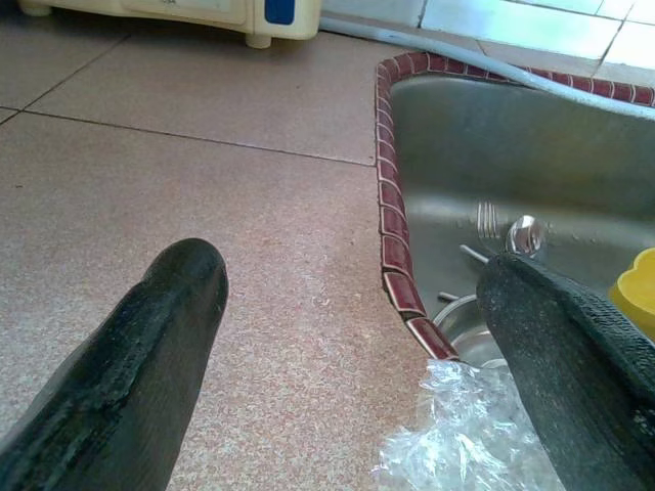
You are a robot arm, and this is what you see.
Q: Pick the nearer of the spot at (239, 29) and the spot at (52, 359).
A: The spot at (52, 359)
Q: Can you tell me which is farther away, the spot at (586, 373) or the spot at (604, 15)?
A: The spot at (604, 15)
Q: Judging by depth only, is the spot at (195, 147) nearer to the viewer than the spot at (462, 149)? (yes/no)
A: Yes
